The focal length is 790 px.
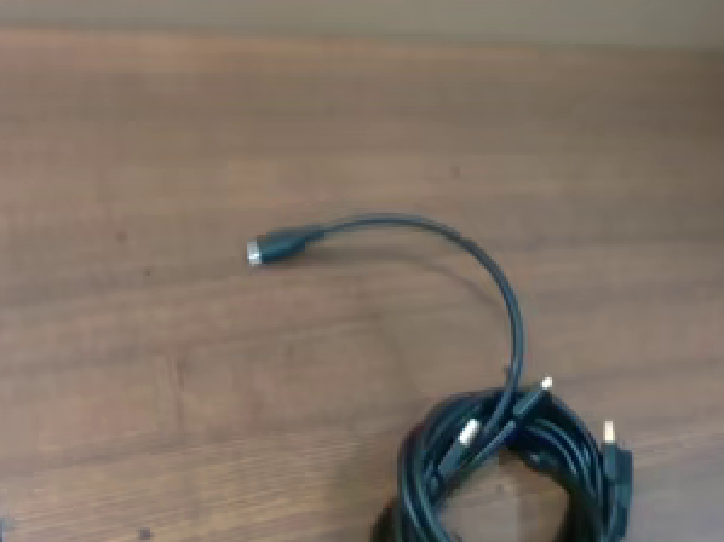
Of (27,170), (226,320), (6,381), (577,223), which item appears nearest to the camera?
(6,381)

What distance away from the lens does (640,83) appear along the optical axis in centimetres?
68.7

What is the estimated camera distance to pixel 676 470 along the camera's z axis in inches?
16.68

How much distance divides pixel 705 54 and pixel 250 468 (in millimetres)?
624

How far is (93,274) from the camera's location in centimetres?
42.0

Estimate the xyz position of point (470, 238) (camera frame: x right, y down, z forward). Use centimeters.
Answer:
(7.1, -2.1, 50.5)

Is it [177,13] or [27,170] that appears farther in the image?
[177,13]

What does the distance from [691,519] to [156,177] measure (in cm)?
35.6

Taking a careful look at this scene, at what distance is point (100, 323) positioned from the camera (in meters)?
0.402

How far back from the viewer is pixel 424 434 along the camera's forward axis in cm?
36.2

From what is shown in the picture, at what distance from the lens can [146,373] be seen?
39.0 centimetres

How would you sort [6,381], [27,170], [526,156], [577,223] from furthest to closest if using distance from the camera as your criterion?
[526,156]
[577,223]
[27,170]
[6,381]

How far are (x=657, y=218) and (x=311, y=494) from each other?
1.114 feet

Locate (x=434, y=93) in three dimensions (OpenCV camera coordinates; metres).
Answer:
(0.057, -0.138, 0.601)

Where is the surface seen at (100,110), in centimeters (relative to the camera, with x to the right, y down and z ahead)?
(-16.7, -10.3, 50.4)

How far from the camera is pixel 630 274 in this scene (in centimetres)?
51.8

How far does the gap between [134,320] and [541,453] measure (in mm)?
218

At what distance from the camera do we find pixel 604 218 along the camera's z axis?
55.0 cm

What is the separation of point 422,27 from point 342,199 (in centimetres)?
21.8

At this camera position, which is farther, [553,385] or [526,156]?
[526,156]

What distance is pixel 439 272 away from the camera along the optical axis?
1.573ft

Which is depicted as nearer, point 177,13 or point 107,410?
point 107,410

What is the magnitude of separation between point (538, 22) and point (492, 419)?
1.382ft
